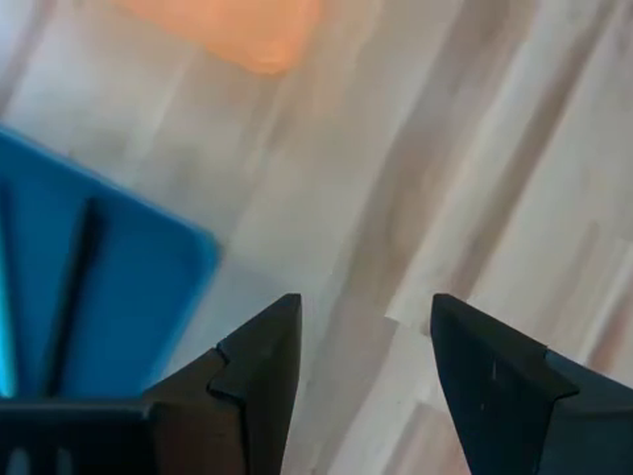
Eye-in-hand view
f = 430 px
Would you disagree or agree with calling it a mistake to say the dark stick at x=67, y=297 is left of the gripper from the camera's view? Return JSON.
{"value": "disagree"}
Which way should the dark stick at x=67, y=297 be pushed to move it toward the nearest side edge of the photo, left or right? Return JSON.
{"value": "left"}
